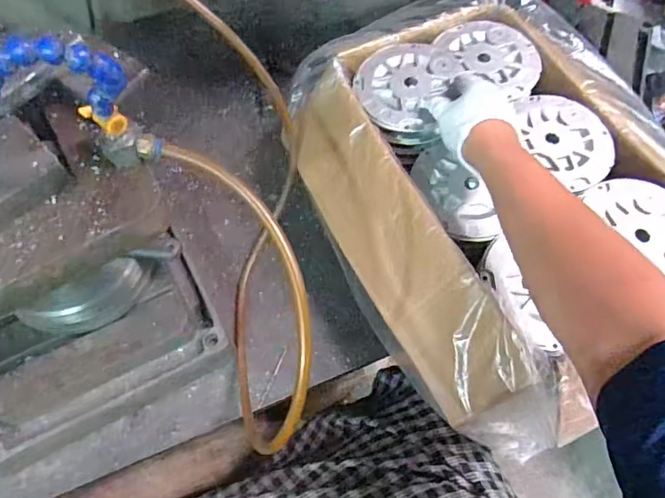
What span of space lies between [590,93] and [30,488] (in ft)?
2.662

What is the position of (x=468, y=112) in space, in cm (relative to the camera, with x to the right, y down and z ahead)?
(13.5, -13.7, 49.7)

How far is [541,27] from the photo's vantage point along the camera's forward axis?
0.636 m

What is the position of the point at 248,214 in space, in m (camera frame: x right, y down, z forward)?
(-0.124, -0.051, 0.738)

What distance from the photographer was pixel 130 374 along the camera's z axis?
60.3 cm

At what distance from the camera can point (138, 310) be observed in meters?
0.603

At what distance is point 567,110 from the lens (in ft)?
1.956

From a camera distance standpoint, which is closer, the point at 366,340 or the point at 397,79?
the point at 397,79

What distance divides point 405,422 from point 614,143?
1.371 ft

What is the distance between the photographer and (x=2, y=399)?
1.829 ft

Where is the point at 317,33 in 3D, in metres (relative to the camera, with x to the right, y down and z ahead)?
(-0.030, -0.426, 0.985)

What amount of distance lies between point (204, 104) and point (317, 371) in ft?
1.645

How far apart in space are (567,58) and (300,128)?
1.137 feet

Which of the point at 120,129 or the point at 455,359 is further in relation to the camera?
the point at 455,359

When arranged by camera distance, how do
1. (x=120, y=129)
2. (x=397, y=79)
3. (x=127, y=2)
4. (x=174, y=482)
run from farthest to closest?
(x=127, y=2)
(x=174, y=482)
(x=397, y=79)
(x=120, y=129)

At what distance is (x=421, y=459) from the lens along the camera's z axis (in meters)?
0.576

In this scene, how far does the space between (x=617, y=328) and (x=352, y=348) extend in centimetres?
38.8

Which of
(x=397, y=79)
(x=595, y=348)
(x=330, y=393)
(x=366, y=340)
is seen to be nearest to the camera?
(x=595, y=348)

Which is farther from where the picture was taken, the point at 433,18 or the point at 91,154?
the point at 433,18

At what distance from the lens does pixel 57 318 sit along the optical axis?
0.590 m

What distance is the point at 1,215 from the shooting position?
14.76 inches

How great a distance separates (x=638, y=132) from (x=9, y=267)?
2.151 ft

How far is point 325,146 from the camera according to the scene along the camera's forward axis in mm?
609
